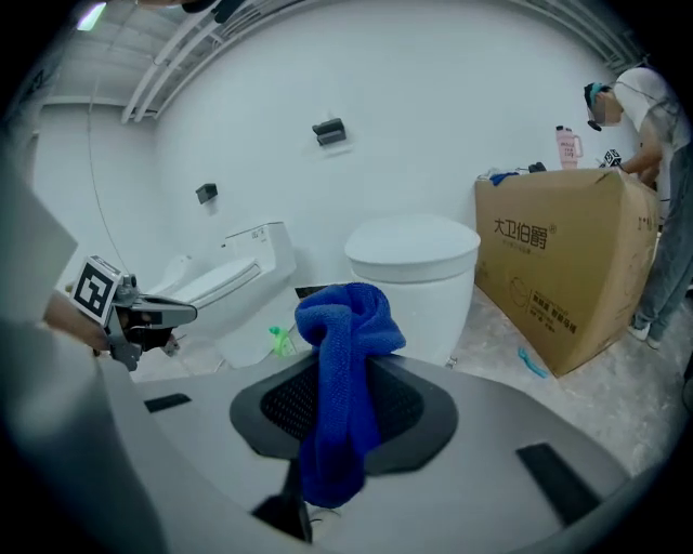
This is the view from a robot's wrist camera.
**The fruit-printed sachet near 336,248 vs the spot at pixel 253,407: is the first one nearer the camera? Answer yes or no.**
I can't answer that: there isn't a fruit-printed sachet in the photo.

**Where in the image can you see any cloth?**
343,379

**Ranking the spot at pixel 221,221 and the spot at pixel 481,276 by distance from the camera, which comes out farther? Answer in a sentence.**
When the spot at pixel 221,221 and the spot at pixel 481,276 are compared by camera distance, the farther is the spot at pixel 221,221.

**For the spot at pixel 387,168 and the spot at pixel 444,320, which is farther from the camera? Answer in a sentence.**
Between the spot at pixel 387,168 and the spot at pixel 444,320, the greater distance from the camera belongs to the spot at pixel 387,168.

